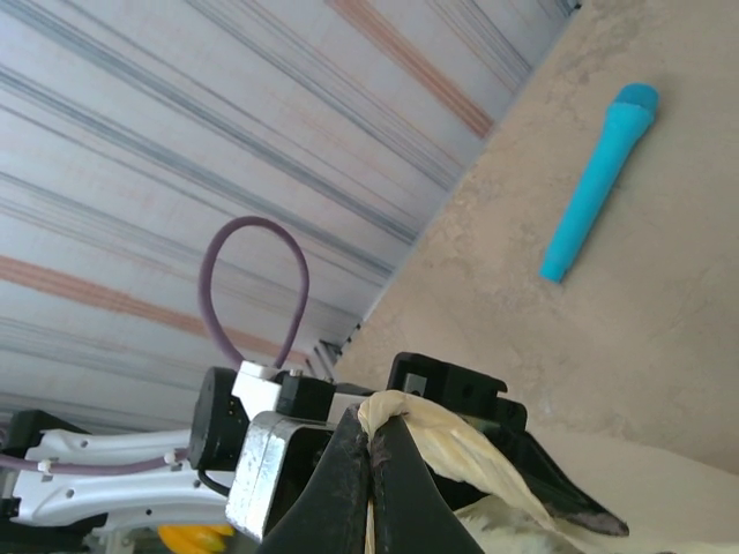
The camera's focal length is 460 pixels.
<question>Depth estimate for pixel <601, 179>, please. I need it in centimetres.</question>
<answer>49.6 cm</answer>
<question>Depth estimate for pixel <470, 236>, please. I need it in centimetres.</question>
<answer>65.5 cm</answer>
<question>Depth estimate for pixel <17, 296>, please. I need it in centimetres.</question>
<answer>60.5 cm</answer>
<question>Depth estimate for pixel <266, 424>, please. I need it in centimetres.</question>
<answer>16.5 cm</answer>
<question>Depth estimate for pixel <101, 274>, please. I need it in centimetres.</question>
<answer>63.4 cm</answer>
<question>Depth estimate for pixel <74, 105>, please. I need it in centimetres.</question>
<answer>53.1 cm</answer>
